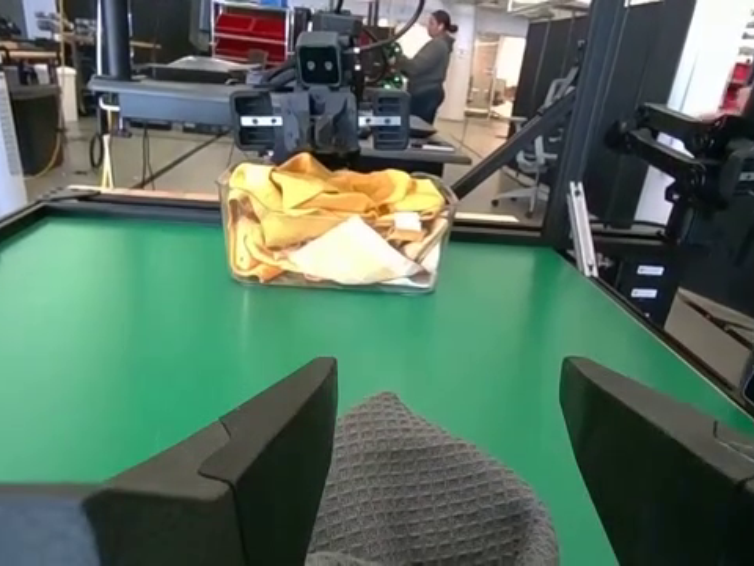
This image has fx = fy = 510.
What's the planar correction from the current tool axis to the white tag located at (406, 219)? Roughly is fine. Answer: 1 cm to the left, 6 cm down
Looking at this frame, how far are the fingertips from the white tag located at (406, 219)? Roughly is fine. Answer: approx. 44 cm
